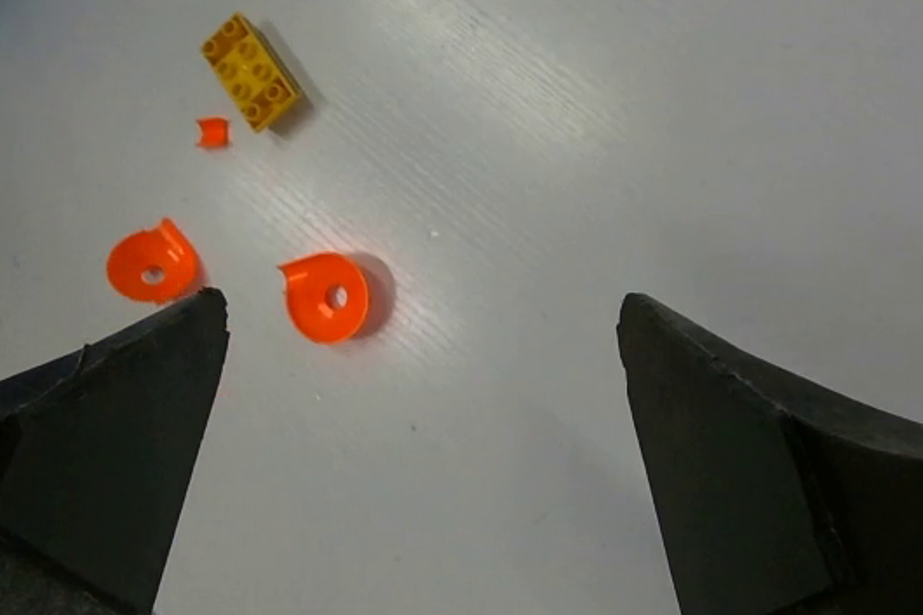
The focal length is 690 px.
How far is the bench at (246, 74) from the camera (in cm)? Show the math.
Real size ≈ 3.3 cm
Opposite edges: (226, 89), (276, 53)
Size in pixels = √((276 - 226)² + (89 - 53)²) = 62 px
Distance from the camera = focal length · real size / size in pixels = 690 · 3.3 / 62 = 36.7 cm
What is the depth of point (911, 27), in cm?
29.1
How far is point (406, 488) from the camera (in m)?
0.352
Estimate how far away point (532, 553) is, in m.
0.330
